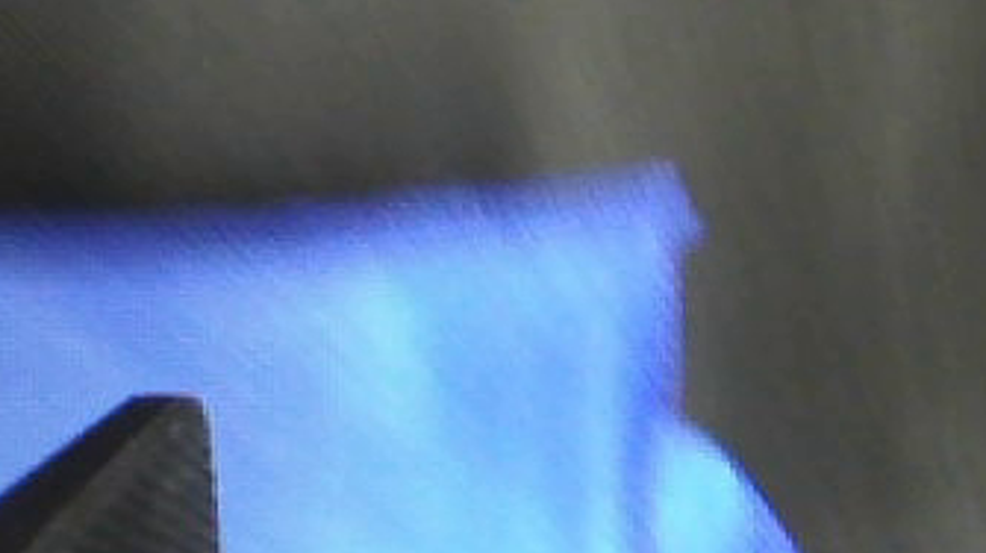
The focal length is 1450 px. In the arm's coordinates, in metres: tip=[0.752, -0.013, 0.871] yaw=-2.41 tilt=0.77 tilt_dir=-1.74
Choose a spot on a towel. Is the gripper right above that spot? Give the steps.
Towel: pixel (389, 477)
Going straight down, the gripper lands at: (121, 375)
Offset right in the image ≈ 0.046 m
Offset up in the image ≈ -0.019 m
Image right, in the arm's axes = (cos(yaw), sin(yaw)) = (cos(-2.41), sin(-2.41)) = (-0.744, -0.668)
Image up, in the arm's axes = (-sin(yaw), cos(yaw)) = (0.668, -0.744)
Move = offset right * image right + offset up * image up = 0.046 * (-0.744, -0.668) + (-0.019) * (0.668, -0.744) = (-0.047, -0.017) m
New position = tip + move = (0.752, -0.013) + (-0.047, -0.017) = (0.705, -0.030) m
Length of the move = sqrt((-0.047)^2 + (-0.017)^2) = 0.050 m
Lined up (within 0.02 m)? 0.050 >= 0.02, so no
